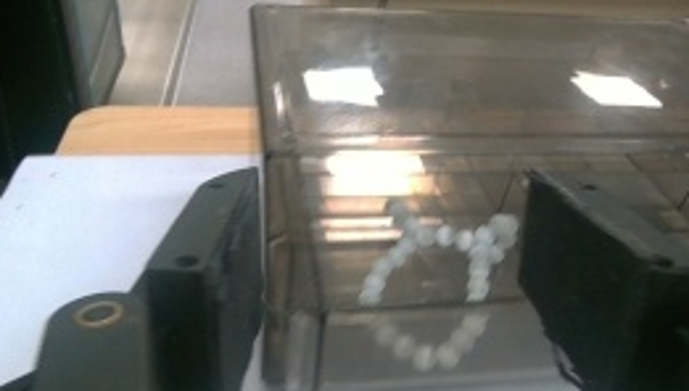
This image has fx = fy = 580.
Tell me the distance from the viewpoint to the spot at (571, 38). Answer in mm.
Around 273 mm
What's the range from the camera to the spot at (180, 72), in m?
Around 2.020 m
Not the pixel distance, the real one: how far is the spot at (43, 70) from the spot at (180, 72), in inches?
Around 33.5 in
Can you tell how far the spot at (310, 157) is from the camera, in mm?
Around 165 mm
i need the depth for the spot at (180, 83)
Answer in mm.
Around 1954 mm
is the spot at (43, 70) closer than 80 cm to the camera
No
